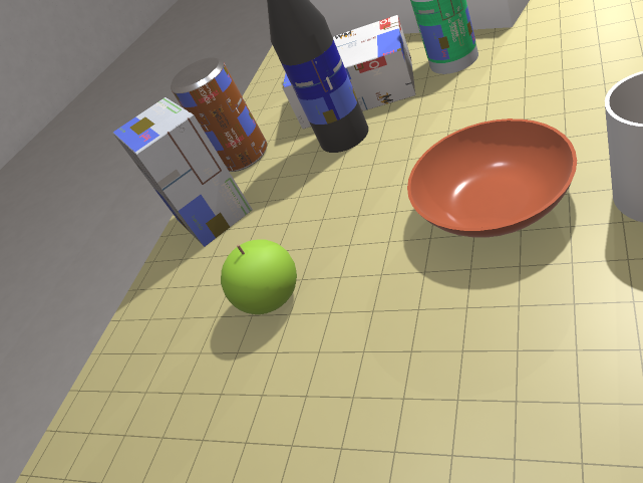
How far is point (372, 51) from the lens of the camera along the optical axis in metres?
0.68

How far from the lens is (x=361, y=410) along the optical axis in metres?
0.43

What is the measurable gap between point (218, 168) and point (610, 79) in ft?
1.33

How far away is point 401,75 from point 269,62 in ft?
1.00

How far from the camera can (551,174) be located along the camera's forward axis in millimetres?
502

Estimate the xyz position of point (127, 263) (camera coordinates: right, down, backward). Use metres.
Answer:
(-0.724, 0.081, -2.278)

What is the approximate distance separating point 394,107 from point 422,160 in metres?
0.17

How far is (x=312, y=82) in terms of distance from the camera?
0.61 m

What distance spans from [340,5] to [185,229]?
0.40m

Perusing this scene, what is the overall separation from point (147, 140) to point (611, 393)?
1.452 feet

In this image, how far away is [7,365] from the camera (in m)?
2.12

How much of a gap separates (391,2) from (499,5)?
5.89 inches

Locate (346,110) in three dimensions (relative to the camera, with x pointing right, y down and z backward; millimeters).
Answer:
(27, -141, -639)

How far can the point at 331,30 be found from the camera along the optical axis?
88.1 cm

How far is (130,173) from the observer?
2.79 metres

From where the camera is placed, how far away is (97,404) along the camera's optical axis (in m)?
0.54

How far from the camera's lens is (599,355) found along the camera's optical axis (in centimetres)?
38.9

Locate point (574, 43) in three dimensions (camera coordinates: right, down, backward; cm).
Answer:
(28.2, -22.0, -64.5)
